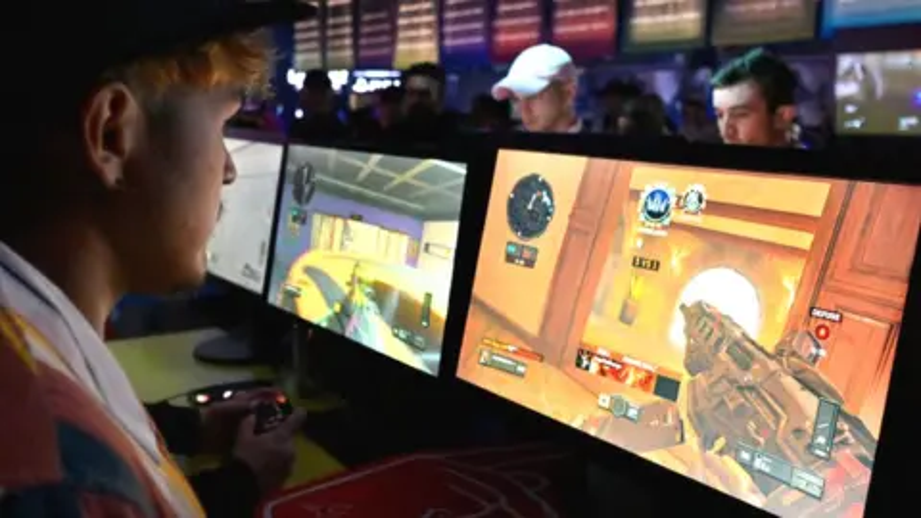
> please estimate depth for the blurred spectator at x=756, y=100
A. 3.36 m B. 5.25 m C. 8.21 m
A. 3.36 m
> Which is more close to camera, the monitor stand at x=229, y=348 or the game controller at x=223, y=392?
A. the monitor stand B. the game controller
B. the game controller
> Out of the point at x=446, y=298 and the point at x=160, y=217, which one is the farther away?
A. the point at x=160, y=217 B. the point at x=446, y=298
B. the point at x=446, y=298
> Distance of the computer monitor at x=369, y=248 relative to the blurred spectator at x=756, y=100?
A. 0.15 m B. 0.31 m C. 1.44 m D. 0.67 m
C. 1.44 m
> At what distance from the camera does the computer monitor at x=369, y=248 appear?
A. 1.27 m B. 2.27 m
B. 2.27 m
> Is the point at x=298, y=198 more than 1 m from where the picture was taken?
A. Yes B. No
A. Yes
